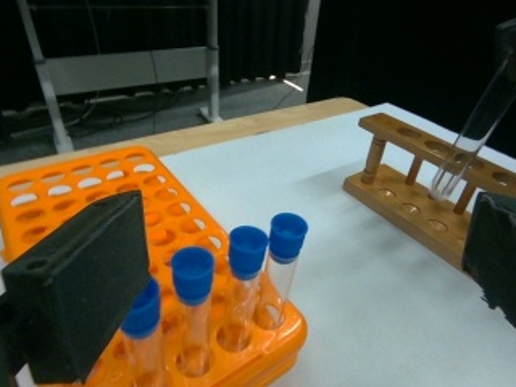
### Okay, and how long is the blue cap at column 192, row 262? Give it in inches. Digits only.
0.9

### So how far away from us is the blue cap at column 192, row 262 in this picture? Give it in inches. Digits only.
5.2

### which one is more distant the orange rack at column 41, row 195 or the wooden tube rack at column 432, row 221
wooden tube rack

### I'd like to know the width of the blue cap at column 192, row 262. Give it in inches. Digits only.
0.5

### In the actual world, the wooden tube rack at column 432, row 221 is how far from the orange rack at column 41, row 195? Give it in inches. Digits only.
13.2

